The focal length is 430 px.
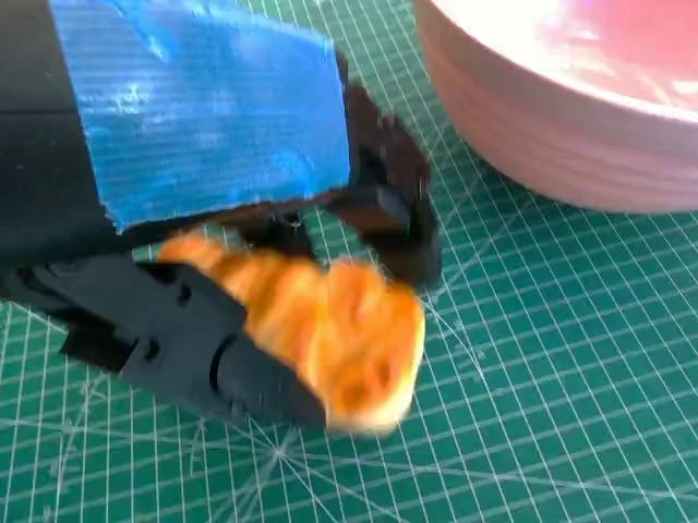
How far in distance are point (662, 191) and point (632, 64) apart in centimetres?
14.3

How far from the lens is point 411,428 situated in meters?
0.165

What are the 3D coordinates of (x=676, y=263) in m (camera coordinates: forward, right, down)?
(0.190, 0.148, -0.001)

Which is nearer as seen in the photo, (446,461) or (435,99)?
(446,461)

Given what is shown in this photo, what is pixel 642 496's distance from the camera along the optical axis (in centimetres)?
15.0

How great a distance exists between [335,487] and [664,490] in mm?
117

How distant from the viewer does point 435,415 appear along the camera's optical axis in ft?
0.547

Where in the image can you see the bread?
(326, 326)

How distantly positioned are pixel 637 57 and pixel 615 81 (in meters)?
0.019

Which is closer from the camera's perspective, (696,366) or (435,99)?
(696,366)

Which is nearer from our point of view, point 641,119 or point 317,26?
point 641,119

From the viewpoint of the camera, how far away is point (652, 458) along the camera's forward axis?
15.5cm

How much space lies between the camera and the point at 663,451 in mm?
156

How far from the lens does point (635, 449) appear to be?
15.7cm

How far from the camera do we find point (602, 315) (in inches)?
7.14

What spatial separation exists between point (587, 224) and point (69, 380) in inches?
9.63

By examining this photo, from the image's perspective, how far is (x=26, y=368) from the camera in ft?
0.610

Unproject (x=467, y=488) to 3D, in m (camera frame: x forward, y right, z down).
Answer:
(0.154, 0.043, 0.082)
